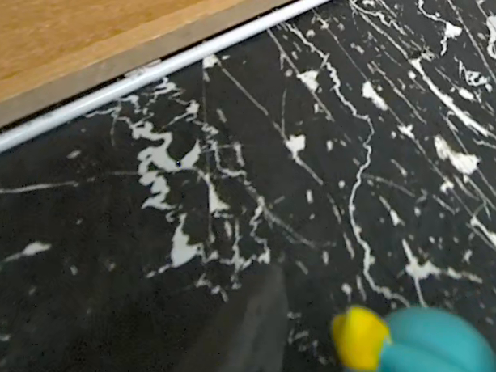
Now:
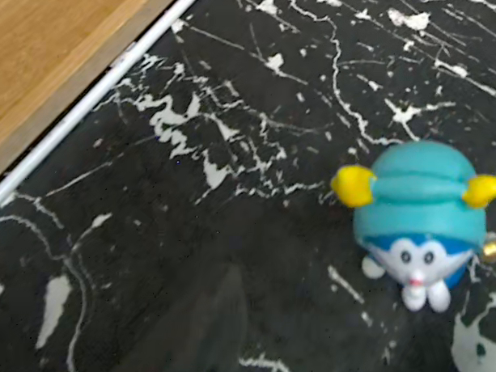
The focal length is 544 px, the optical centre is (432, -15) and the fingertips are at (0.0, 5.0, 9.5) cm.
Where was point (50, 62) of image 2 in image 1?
[68, 46]
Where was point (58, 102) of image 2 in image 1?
[55, 91]
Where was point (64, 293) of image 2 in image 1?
out of view
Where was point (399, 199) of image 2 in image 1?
out of view
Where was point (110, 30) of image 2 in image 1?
[142, 37]
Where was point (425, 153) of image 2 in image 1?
[456, 333]
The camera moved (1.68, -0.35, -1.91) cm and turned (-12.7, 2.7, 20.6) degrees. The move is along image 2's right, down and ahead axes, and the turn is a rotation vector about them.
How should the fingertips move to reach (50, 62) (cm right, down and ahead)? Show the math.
In image 1: (68, 46)
Lens distortion: small, but non-square pixels can throw off triangulation
Depth ≈ 16.6 cm
Right of the camera ≈ -11.7 cm
Down from the camera ≈ 2.2 cm
Offset = (right, down, depth) - fingertips = (-11.7, 2.2, 16.6) - (0.0, 5.0, 9.5) = (-11.7, -2.8, 7.1) cm
Is that point where the fingertips would close? no
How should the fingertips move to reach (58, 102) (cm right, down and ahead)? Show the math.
In image 1: (55, 91)
Lens distortion: small, but non-square pixels can throw off triangulation
Depth ≈ 16.4 cm
Right of the camera ≈ -11.3 cm
Down from the camera ≈ 3.3 cm
Offset = (right, down, depth) - fingertips = (-11.3, 3.3, 16.4) - (0.0, 5.0, 9.5) = (-11.3, -1.7, 6.9) cm
Is that point where the fingertips would close? no
